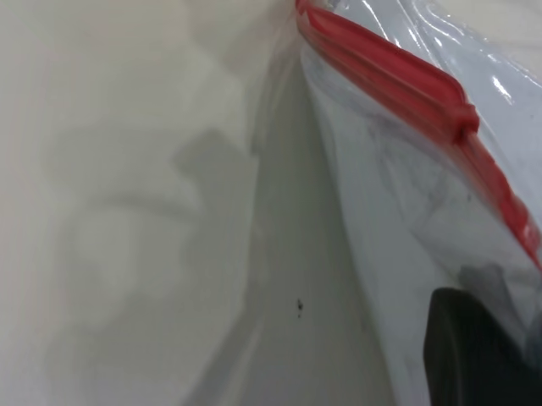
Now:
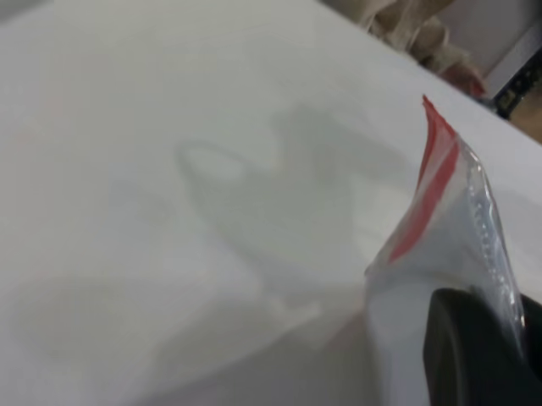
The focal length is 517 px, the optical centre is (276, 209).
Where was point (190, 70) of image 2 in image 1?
out of view
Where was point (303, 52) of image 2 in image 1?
out of view
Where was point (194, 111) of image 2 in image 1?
out of view
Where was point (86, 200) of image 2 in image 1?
out of view
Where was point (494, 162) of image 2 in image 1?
out of view
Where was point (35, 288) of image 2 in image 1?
[27, 62]
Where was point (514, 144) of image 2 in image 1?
out of view
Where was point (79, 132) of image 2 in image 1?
out of view
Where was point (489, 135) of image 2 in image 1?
out of view
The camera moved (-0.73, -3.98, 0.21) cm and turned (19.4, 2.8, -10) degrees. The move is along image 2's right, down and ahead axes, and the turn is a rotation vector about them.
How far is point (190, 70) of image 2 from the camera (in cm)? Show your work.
Same point in image 1: out of view, so can't triangulate
Depth by eye ~ 41.9 cm
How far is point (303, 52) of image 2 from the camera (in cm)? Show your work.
Same point in image 1: out of view, so can't triangulate
Depth by eye ~ 54.9 cm
